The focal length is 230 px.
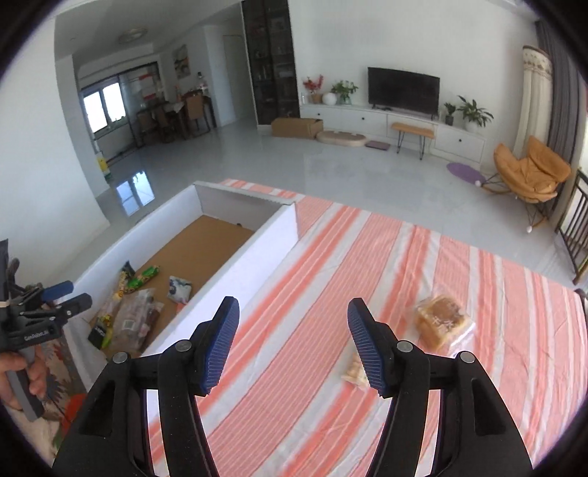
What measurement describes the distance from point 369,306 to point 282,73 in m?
3.27

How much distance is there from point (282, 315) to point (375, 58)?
9.527 feet

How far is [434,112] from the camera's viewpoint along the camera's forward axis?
187.3 cm

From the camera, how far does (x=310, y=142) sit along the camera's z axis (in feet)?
8.46

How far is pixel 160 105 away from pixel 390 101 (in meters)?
4.25

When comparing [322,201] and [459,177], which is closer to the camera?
[322,201]

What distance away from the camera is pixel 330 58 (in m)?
2.14

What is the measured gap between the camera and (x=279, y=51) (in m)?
2.27

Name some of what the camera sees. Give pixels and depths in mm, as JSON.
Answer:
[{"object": "wrapped bread", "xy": [441, 321], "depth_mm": 265}, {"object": "small bar", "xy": [354, 372], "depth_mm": 279}]

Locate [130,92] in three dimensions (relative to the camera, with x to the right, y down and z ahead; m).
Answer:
(-3.398, -3.162, 3.071)

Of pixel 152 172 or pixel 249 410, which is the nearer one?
pixel 249 410

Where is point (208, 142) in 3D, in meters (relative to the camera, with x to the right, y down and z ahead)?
(-1.311, -1.572, 3.179)

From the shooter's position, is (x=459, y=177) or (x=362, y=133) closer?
(x=459, y=177)

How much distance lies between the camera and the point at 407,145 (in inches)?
86.23

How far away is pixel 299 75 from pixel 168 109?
2.63m

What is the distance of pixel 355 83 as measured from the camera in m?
2.21

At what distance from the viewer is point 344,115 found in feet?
7.96

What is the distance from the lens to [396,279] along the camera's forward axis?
0.39 m
